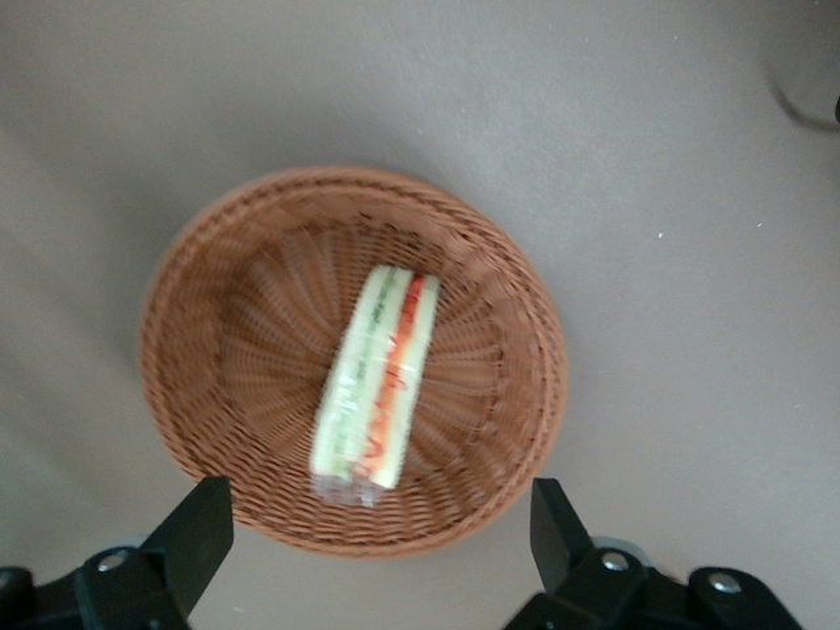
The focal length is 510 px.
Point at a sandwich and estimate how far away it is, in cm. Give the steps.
Position in the image: (378, 386)
Edge pixels: (345, 503), (398, 267)
Size in pixels = sqrt((398 - 345)^2 + (503 - 267)^2) = 242 px
Actual size: about 15.9 cm
Depth = focal length * actual size / size in pixels = 510 * 15.9 / 242 = 33.5 cm
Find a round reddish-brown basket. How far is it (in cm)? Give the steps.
Position in the image: (184, 288)
Edge pixels: (141, 362), (565, 362)
Size in pixels = 565 - 141 = 424 px
Actual size: about 28.9 cm
Depth = focal length * actual size / size in pixels = 510 * 28.9 / 424 = 34.8 cm
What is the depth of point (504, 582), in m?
0.463
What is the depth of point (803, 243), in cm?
35.3
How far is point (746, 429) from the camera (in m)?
0.400
